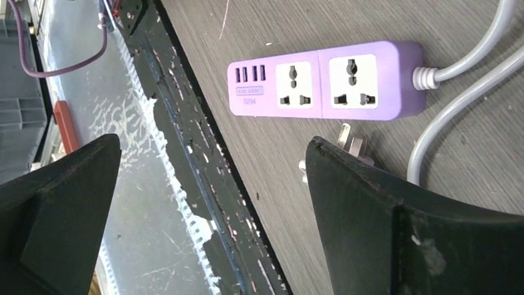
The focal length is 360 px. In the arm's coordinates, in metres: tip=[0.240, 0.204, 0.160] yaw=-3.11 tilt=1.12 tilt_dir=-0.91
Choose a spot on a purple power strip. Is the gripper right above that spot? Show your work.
Purple power strip: at (347, 82)
Going straight down, the gripper lands at: (361, 120)
Gap right in the picture ~ -0.010 m
Gap up in the picture ~ 0.023 m
Picture right, in the arm's axes = (cos(yaw), sin(yaw)) = (cos(-3.11), sin(-3.11)) = (-1.000, -0.032)
Picture up, in the arm's axes = (-sin(yaw), cos(yaw)) = (0.032, -1.000)
Move = gap right * picture right + gap up * picture up = -0.010 * (-1.000, -0.032) + 0.023 * (0.032, -1.000) = (0.011, -0.023) m
Goal = tip + move = (0.240, 0.204) + (0.011, -0.023) = (0.251, 0.181) m
Distance to move = sqrt(0.011**2 + (-0.023)**2) = 0.025 m
Lined up (within 0.02 m)? 0.025 >= 0.02, so no
